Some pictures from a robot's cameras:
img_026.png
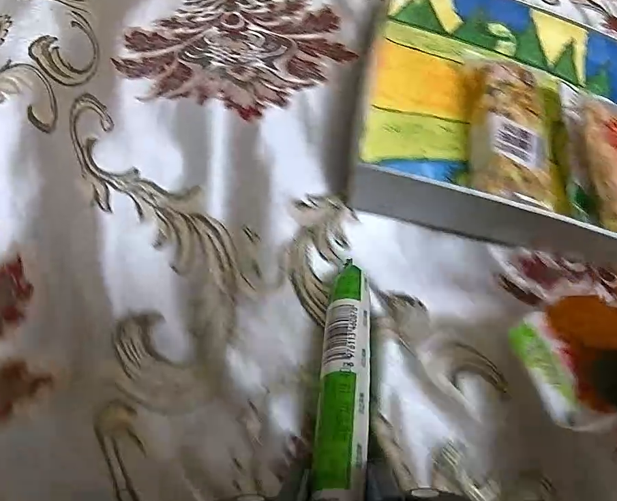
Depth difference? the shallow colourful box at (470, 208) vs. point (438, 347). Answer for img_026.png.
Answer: Approx. 0.041 meters
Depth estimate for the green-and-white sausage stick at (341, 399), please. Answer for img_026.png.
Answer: Approx. 0.157 meters
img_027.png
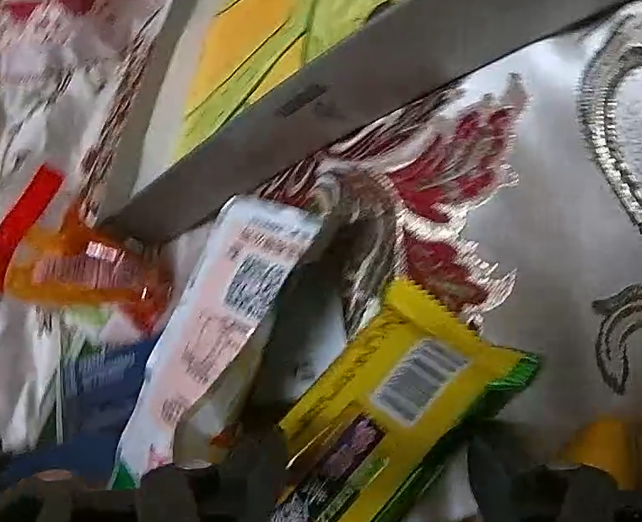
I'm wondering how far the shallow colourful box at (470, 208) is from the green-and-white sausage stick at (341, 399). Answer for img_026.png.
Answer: Approx. 0.136 meters
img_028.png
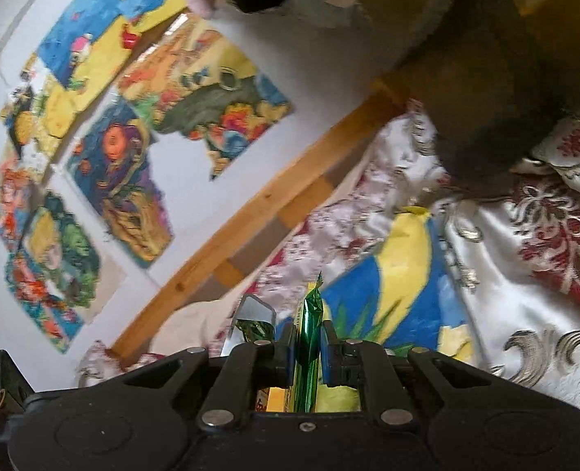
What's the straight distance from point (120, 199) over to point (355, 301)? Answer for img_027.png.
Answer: Approx. 0.204 meters
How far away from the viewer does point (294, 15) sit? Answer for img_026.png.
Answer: Approx. 0.357 meters
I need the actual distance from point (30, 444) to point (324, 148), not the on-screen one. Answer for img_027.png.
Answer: Approx. 0.273 meters
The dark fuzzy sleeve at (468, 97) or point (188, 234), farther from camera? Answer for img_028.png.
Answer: Point (188, 234)
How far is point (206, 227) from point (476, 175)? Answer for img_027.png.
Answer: Approx. 0.169 meters
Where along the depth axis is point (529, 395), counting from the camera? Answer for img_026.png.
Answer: Approx. 0.206 meters
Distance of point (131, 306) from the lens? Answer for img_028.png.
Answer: Approx. 0.760 meters
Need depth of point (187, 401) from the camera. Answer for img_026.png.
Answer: Approx. 0.183 meters
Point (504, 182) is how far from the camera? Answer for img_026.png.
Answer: Approx. 0.258 meters
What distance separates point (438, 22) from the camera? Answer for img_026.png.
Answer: Approx. 0.391 meters
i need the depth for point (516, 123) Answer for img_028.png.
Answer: Approx. 0.184 meters
